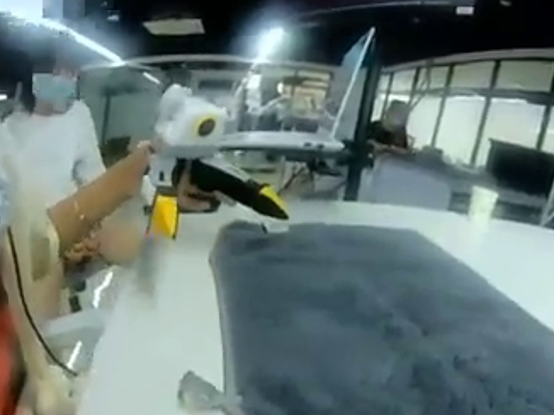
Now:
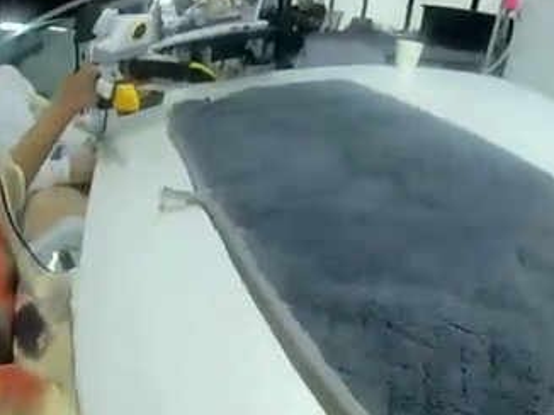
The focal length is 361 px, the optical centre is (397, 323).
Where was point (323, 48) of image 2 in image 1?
[395, 173]
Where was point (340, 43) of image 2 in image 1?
[411, 171]
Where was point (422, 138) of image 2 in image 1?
[501, 345]
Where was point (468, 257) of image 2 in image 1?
out of view
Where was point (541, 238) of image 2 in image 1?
out of view
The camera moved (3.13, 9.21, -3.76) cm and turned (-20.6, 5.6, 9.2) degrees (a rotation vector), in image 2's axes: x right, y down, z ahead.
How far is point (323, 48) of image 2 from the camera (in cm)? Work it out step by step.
Match in image 1: (395, 173)
Lens distortion: too large to triangulate
Depth ≈ 208.9 cm
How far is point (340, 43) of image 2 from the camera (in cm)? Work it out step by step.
Match in image 1: (411, 171)
Lens distortion: too large to triangulate
Depth ≈ 199.5 cm
